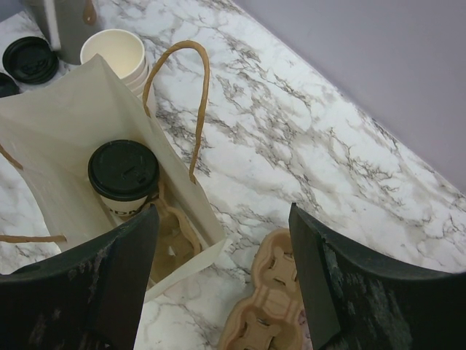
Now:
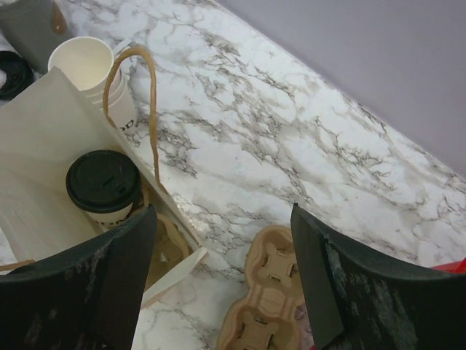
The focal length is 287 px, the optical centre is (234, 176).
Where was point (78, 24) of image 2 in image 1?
[105, 17]
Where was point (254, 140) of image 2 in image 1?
[268, 145]
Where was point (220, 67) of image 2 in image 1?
[241, 71]
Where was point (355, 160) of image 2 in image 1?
[366, 172]
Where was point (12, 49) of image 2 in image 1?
[40, 35]
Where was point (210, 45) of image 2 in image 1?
[232, 49]
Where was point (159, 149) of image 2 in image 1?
[175, 145]
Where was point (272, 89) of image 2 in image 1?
[290, 97]
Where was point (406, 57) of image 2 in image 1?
[425, 77]
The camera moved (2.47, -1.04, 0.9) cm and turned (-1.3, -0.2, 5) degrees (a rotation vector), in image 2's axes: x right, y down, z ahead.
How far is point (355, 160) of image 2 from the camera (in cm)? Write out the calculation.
In image 1: (366, 172)
Lens distortion: small
Without the rotation = (366, 172) rotated by (1.3, 0.2, -5) degrees = (366, 154)
Disparity in x = 366 − 355 = 11 px
Pixels from centre = 366 − 234 = 132 px
Depth = (focal length × move right − pixels from centre × move ahead) / disparity = (287 × 2.47 − 132 × 0.9) / 11 = (708.89 − 118.8) / 11 = 590.09 / 11 = 53.6 cm
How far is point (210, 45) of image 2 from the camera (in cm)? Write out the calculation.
In image 1: (232, 49)
Lens distortion: small
Without the rotation = (232, 49) rotated by (1.3, 0.2, -5) degrees = (222, 42)
Disparity in x = 222 − 210 = 12 px
Pixels from centre = 222 − 234 = -12 px
Depth = (focal length × move right − pixels from centre × move ahead) / disparity = (287 × 2.47 − (-12) × 0.9) / 12 = (708.89 − (-10.8)) / 12 = 719.69 / 12 = 60.0 cm
